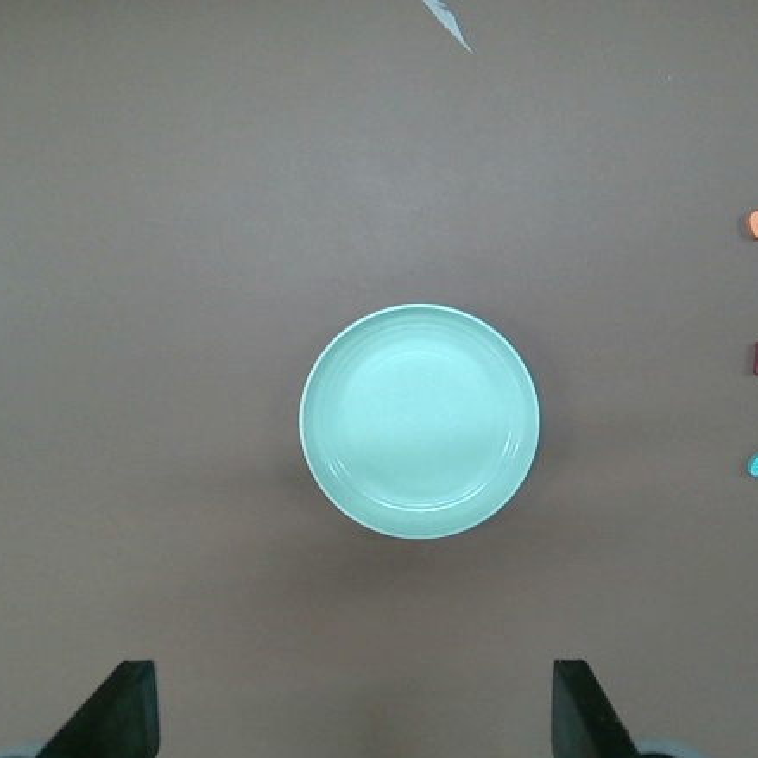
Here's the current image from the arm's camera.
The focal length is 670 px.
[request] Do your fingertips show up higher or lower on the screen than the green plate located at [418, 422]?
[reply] In the photo, the fingertips appear lower than the green plate located at [418, 422].
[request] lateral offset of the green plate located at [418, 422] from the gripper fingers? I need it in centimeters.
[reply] Around 2.6 centimeters right.
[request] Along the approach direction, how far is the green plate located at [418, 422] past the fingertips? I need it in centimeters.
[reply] The green plate located at [418, 422]: 41.0 centimeters.
